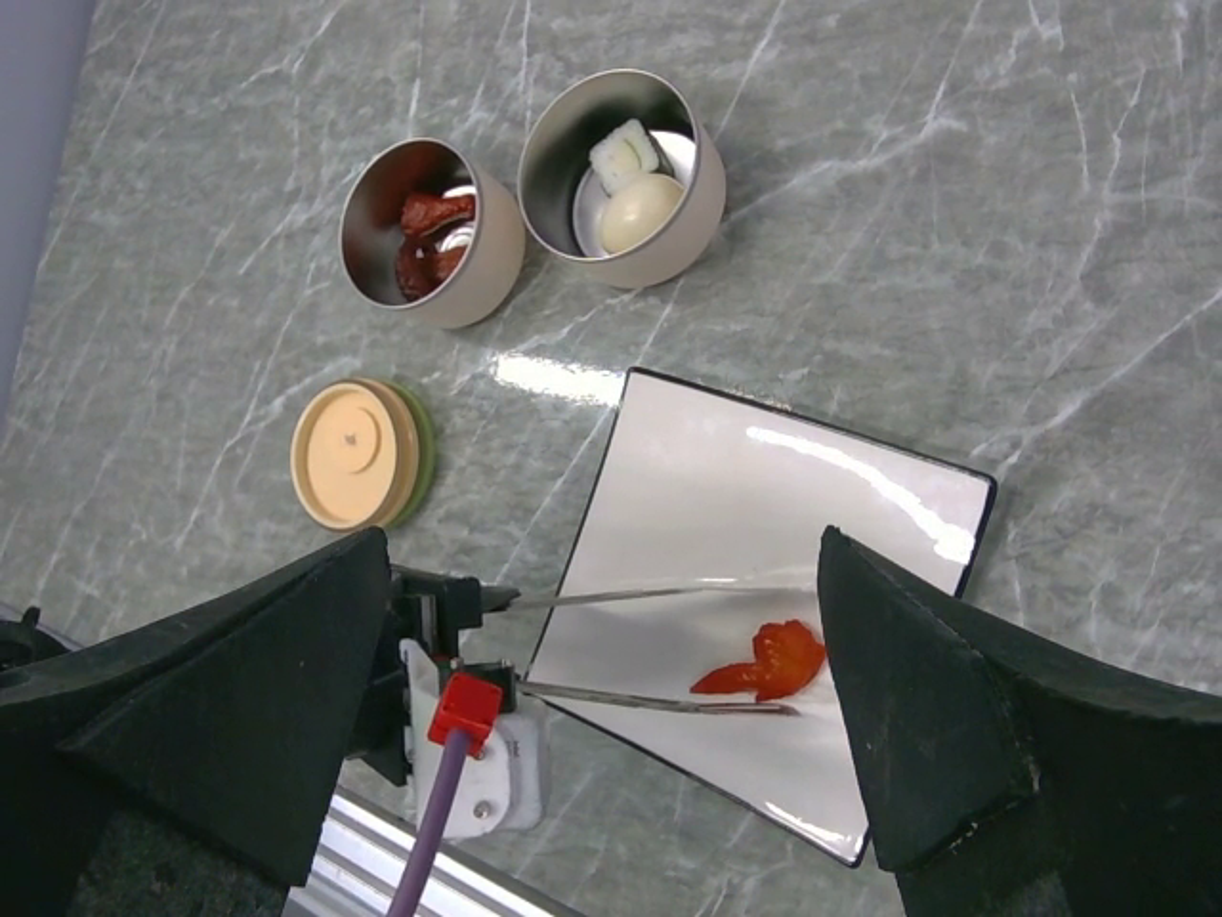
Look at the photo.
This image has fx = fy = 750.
How long is the white egg-like ball, as best you can tell?
about 5.5 cm

what is distance between the white plate @ (718, 486) and the round tan lid @ (346, 444)
about 27.6 cm

How far is the white plate @ (718, 486) from me, looking through this camera?
about 43.8 cm

What's the distance to the round tan lid @ (346, 444) from the camera position?
about 54.0 cm

